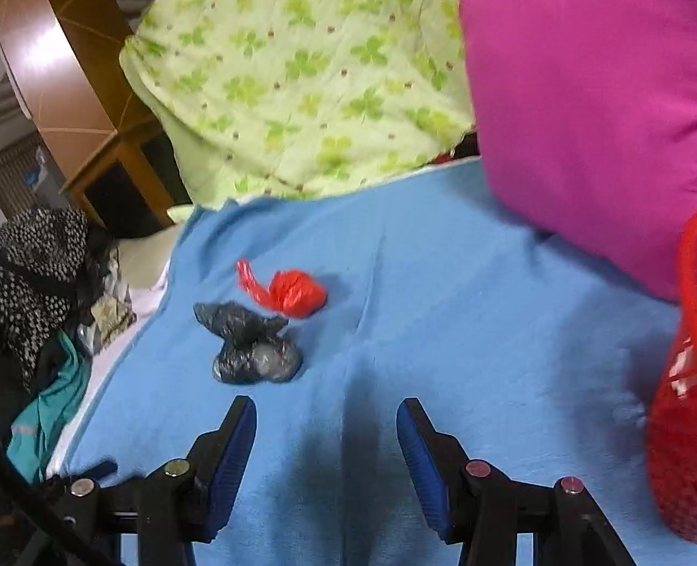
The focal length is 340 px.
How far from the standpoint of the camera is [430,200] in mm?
566

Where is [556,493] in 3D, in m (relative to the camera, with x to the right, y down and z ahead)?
(0.056, 0.052, 0.061)

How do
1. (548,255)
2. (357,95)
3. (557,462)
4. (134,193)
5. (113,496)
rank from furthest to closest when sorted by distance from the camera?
(134,193) → (357,95) → (548,255) → (557,462) → (113,496)

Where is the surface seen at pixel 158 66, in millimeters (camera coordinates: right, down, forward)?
(-609, -751, 817)

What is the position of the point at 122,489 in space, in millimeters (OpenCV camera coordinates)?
(-59, 53, 60)

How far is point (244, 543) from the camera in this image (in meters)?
0.208

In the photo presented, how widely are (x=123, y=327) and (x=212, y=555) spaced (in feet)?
2.202

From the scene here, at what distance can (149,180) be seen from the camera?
936mm

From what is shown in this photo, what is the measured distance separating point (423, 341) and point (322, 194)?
0.593 metres

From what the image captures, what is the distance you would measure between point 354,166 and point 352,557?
2.637 feet

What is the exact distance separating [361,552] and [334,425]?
0.117m

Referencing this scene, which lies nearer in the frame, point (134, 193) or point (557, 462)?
point (557, 462)

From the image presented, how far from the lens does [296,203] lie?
2.456ft

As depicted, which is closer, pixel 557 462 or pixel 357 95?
pixel 557 462

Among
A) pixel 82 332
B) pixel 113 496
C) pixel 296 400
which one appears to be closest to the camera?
pixel 113 496

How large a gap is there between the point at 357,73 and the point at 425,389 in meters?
0.856

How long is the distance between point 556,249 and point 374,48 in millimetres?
751

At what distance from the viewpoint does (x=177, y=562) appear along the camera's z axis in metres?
0.041

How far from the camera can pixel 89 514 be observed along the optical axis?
0.149 ft

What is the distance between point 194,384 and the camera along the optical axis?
401mm

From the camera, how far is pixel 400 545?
176mm

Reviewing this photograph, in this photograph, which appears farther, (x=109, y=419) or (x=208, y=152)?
(x=208, y=152)

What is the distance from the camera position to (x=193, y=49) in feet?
2.614
